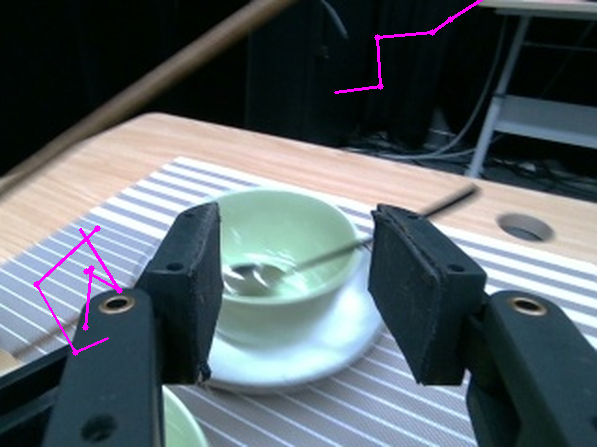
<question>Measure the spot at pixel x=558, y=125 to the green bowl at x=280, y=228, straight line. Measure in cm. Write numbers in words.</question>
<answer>one hundred sixty-seven centimetres</answer>
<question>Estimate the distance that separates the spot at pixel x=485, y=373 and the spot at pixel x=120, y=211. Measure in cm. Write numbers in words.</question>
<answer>forty centimetres</answer>
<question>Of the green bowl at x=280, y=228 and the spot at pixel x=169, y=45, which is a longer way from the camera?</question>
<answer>the spot at pixel x=169, y=45</answer>
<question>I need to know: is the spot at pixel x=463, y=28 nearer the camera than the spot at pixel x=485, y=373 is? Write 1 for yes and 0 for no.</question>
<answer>0</answer>
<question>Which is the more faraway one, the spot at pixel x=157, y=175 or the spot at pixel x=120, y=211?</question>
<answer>the spot at pixel x=157, y=175</answer>
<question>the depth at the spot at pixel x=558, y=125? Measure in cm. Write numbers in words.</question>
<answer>one hundred sixty-one centimetres</answer>
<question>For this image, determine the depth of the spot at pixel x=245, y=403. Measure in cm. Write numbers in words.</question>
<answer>twenty-four centimetres</answer>
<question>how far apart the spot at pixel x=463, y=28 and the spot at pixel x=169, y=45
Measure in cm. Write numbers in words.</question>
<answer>one hundred twenty-six centimetres</answer>
